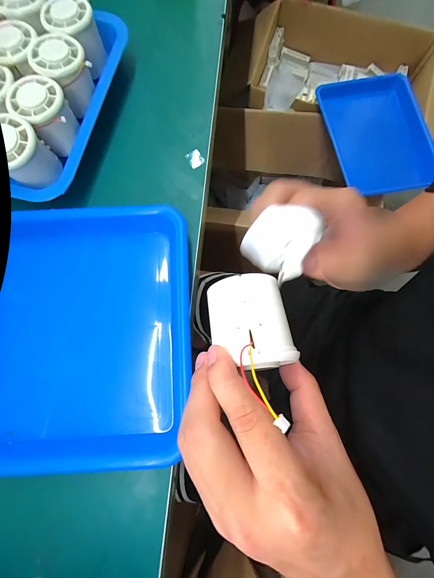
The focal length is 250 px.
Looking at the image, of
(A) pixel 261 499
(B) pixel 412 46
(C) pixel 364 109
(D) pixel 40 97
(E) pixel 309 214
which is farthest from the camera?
(B) pixel 412 46

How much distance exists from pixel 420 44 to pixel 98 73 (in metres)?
1.11

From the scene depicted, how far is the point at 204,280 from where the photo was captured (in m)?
0.49

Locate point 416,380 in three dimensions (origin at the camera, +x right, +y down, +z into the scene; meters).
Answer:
(0.197, 0.090, 0.251)

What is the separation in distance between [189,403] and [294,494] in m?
0.06

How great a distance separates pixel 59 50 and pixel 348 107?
0.73m

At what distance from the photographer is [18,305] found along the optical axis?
274mm

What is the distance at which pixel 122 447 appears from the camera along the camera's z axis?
0.23 metres

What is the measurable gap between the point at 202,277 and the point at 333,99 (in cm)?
62.7

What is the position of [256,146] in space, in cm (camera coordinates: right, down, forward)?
(11.7, -42.2, 75.0)

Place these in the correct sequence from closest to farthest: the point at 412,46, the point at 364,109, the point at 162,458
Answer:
the point at 162,458 < the point at 364,109 < the point at 412,46

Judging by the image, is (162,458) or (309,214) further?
(162,458)

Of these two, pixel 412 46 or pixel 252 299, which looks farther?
pixel 412 46

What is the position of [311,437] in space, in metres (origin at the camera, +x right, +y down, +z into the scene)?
(0.055, 0.087, 0.148)

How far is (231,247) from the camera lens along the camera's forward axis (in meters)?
0.67

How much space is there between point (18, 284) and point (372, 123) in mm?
946

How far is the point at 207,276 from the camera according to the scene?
19.60 inches

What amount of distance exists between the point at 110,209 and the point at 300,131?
0.67m

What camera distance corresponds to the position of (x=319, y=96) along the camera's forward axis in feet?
2.21

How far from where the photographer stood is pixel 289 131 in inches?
28.13

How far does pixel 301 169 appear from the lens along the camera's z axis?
2.629 ft

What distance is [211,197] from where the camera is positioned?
3.192 ft
